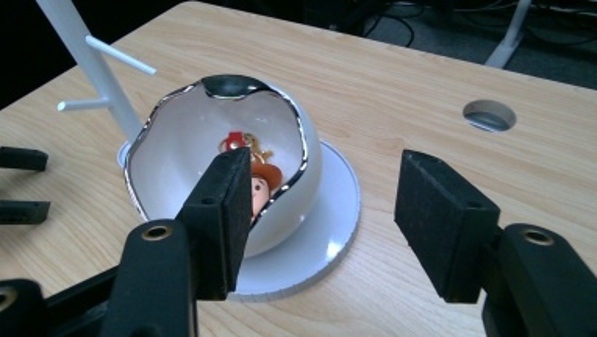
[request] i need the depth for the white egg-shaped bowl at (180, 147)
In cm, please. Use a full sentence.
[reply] From where the picture was taken, the white egg-shaped bowl at (180, 147) is about 28.2 cm away.
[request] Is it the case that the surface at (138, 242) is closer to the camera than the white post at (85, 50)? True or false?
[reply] true
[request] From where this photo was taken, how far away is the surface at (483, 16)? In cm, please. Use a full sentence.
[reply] The range from the camera to the surface at (483, 16) is 169.7 cm.
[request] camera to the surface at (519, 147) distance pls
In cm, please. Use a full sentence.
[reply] Relative to the camera, the surface at (519, 147) sits at a depth of 31.5 cm.
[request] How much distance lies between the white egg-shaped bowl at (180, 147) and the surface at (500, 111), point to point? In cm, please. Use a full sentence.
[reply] The 3D distance between the white egg-shaped bowl at (180, 147) and the surface at (500, 111) comes to 32.6 cm.
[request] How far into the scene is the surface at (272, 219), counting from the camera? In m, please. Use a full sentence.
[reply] From the viewpoint of this photo, the surface at (272, 219) is 0.203 m away.
